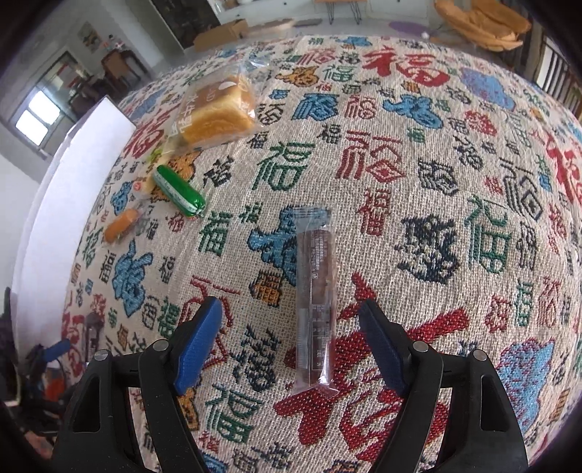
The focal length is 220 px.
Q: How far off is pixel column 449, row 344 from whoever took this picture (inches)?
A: 4.0 in
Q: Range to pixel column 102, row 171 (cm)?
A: 27.3 cm
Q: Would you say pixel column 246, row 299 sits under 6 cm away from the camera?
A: no
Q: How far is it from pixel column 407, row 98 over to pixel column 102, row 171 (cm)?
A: 45.4 cm
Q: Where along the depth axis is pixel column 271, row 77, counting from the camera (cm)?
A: 23.7 cm
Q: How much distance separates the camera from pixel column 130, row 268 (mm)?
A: 192 mm
